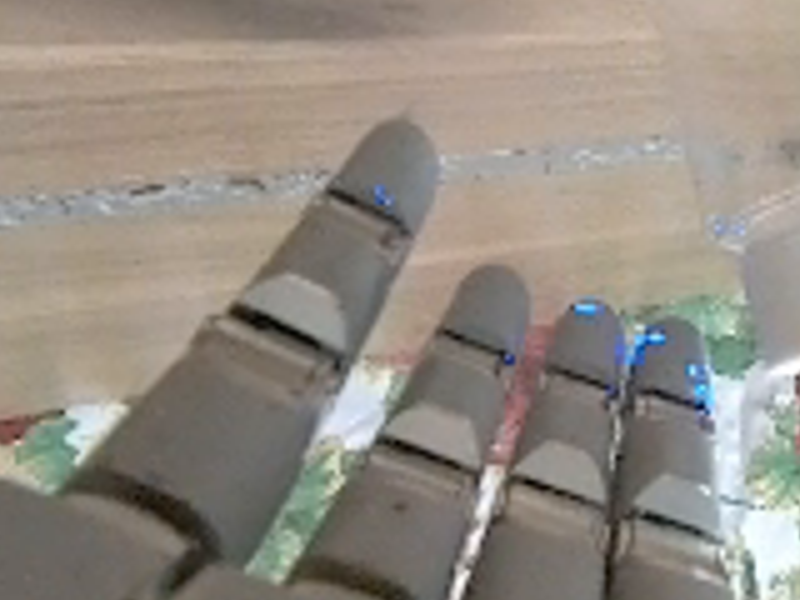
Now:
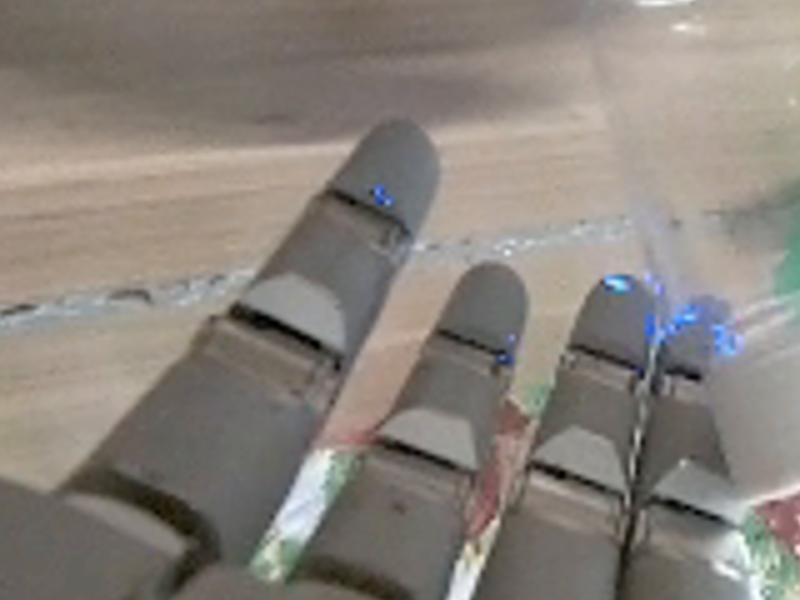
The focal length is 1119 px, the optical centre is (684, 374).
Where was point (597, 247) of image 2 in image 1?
[653, 166]
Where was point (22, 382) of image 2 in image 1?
[116, 272]
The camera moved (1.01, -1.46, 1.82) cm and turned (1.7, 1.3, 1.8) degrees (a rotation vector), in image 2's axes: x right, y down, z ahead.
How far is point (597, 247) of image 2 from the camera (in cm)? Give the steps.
In image 1: (653, 166)
Lens distortion: small, but non-square pixels can throw off triangulation
Depth ≈ 32.8 cm
